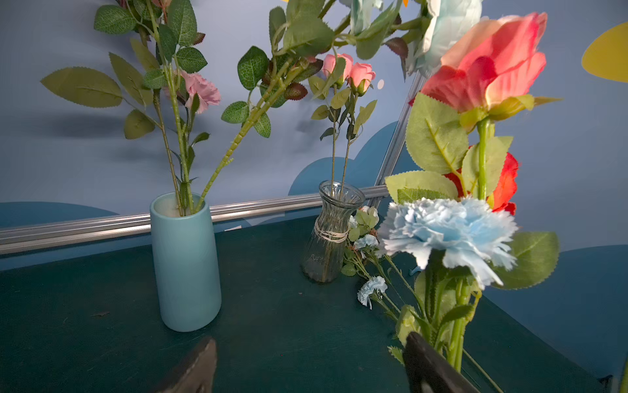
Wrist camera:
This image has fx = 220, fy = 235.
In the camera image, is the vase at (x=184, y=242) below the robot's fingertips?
no

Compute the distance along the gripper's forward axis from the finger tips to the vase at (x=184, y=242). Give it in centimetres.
17.8

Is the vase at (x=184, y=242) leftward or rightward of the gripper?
left

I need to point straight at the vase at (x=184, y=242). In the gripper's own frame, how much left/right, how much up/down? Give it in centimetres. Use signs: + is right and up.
[-16.5, -7.6]

